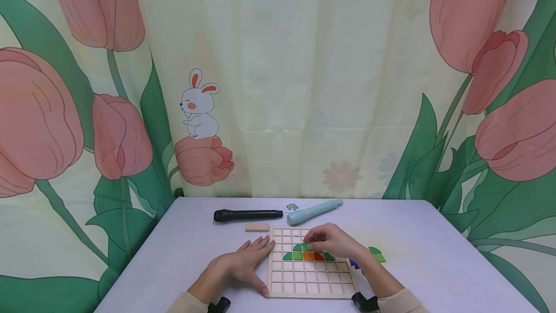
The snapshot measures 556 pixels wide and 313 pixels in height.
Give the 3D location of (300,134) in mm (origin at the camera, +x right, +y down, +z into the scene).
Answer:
(85, -82, 683)

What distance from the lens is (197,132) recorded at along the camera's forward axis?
69.3 centimetres

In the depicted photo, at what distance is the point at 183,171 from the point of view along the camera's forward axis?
763 mm

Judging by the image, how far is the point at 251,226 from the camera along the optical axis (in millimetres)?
675

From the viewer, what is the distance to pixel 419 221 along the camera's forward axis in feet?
2.275

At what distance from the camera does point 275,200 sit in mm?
799

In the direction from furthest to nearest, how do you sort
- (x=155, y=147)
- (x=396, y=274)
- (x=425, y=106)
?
1. (x=155, y=147)
2. (x=425, y=106)
3. (x=396, y=274)

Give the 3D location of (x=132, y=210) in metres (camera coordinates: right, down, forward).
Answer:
(-0.444, 0.186, 0.631)

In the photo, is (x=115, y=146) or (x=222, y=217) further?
(x=222, y=217)

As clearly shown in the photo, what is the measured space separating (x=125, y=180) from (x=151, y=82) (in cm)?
34.5

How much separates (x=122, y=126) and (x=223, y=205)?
428mm

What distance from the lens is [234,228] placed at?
66.8cm

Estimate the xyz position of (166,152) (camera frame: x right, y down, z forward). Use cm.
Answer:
(-41.3, -1.9, 76.8)

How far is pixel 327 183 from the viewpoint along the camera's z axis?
79.1 cm

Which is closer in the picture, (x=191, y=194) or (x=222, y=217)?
(x=222, y=217)

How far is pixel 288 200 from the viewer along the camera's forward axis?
2.622 feet

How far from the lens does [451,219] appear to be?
702mm

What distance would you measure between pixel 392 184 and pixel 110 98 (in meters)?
0.977

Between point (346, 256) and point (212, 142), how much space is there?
56.1cm

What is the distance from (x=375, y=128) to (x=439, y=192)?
0.421 metres

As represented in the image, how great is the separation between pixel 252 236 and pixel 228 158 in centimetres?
32.0

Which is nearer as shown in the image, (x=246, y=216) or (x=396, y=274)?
(x=396, y=274)

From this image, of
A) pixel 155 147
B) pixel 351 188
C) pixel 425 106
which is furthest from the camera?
pixel 351 188
